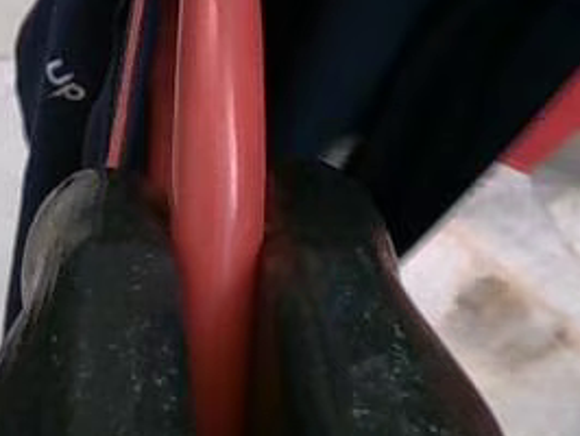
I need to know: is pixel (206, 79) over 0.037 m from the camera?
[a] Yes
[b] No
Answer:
a
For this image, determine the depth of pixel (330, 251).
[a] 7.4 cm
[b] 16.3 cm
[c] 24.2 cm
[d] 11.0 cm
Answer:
a
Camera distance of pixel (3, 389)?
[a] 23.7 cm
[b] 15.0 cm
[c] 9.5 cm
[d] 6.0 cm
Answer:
d
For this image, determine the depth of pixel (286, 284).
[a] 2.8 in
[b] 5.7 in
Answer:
a
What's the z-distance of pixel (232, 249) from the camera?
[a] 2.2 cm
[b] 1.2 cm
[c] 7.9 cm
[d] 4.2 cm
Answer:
c
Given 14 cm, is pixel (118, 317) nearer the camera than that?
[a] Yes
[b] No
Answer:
a
